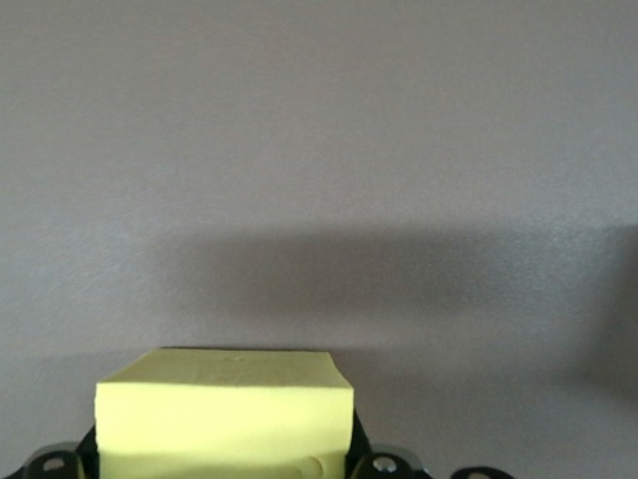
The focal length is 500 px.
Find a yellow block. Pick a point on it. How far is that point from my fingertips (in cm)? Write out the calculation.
Where the fingertips would meet: pixel (232, 433), depth ≈ 16.4 cm
Yellow block: pixel (224, 444), depth ≈ 11.6 cm
Forward = object depth − fingertip depth = 11.6 − 16.4 = -4.8 cm
Right of the fingertips ≈ 0.1 cm
Down from the fingertips ≈ -1.6 cm
Total distance = √(forward² + right² + down²) = √((-4.8)² + 0.1² + (-1.6)²) = 5.1 cm
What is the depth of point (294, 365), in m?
0.147
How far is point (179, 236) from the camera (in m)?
0.185
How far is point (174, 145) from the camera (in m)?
0.186
